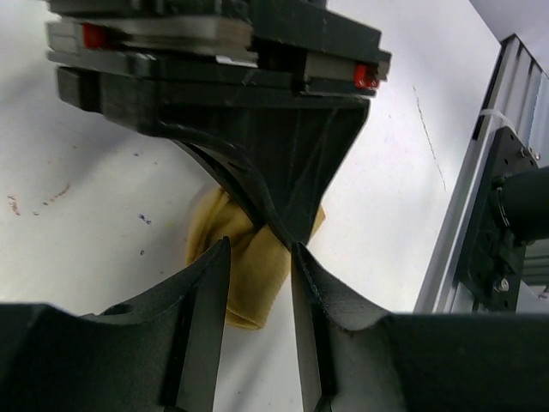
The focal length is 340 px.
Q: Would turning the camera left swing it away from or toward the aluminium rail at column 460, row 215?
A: away from
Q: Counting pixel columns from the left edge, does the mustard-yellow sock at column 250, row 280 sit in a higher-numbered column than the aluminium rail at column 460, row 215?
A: no
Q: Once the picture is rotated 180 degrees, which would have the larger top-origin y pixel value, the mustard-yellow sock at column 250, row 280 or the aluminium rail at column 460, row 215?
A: the aluminium rail
